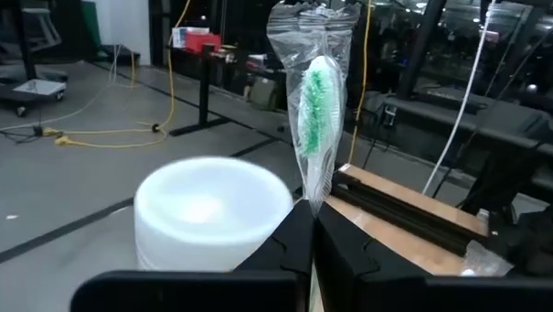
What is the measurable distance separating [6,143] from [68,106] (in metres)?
0.886

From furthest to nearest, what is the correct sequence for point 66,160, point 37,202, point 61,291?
point 66,160
point 37,202
point 61,291

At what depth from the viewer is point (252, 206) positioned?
196 millimetres

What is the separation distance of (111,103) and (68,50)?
1909mm

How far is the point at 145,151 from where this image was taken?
2.476 meters

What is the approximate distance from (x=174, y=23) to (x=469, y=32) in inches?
162.43

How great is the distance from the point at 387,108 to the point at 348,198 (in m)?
0.452

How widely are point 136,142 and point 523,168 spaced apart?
2.629m

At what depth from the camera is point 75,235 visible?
155.3 cm

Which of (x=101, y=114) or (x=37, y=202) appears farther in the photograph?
(x=101, y=114)

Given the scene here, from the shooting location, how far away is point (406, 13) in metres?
2.923

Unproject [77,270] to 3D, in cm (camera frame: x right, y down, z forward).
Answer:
(-92.3, 53.0, 136.6)

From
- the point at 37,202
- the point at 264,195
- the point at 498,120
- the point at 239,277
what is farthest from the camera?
the point at 37,202

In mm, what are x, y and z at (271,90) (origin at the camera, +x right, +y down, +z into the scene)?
(-54, -795, 3599)

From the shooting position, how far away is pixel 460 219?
60.5 cm

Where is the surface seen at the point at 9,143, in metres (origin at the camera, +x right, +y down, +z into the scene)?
(-2.018, -0.096, 2.259)

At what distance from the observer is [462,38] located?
2835mm

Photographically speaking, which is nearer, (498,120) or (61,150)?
(498,120)

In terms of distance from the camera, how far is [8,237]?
1.480 meters

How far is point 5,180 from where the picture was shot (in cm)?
186.4

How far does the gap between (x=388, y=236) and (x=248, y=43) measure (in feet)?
12.656

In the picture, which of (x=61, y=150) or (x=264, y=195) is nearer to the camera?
(x=264, y=195)

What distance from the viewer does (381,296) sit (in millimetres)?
47
